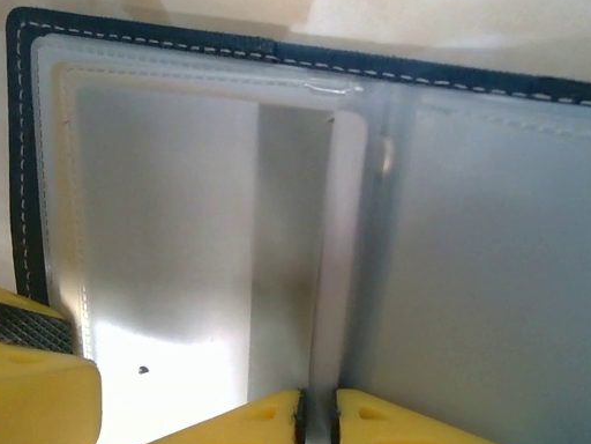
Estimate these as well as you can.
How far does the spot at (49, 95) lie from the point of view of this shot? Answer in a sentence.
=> It's about 0.09 metres away.
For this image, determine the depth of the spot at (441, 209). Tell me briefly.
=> Looks like 0.07 metres.
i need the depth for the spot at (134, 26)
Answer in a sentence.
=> It's roughly 0.09 metres from the lens.
